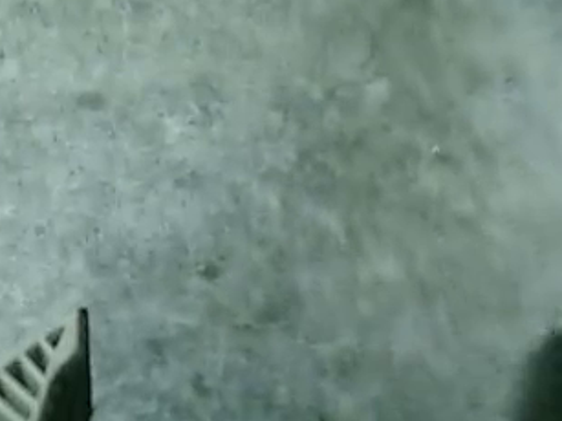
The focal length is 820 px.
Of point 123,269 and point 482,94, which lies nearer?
point 123,269

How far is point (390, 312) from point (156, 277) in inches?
1.77

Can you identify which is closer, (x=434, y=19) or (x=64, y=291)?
(x=64, y=291)

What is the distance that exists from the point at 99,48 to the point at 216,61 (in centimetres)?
2.4

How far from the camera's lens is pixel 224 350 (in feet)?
0.504

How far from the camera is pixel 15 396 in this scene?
0.101 meters

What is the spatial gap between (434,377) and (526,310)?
0.023m

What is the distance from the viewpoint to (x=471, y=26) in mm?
180

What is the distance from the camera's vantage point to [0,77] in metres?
0.159

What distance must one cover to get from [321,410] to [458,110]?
0.067 meters

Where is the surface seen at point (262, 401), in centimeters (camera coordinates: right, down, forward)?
(-0.3, 3.5, 15.3)

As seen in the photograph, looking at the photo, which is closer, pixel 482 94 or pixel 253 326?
pixel 253 326

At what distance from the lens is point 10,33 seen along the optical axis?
16.1cm

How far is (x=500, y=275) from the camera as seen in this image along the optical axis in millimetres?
167

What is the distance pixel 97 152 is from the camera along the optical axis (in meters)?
0.158

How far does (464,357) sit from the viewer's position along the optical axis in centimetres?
16.2

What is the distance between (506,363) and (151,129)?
0.081 meters

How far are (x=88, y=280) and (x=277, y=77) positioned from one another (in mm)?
56

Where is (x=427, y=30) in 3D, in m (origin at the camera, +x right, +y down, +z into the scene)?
(0.030, -0.038, 0.178)

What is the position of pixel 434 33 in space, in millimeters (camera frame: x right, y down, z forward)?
(32, -37, 178)

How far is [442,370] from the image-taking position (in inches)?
6.32
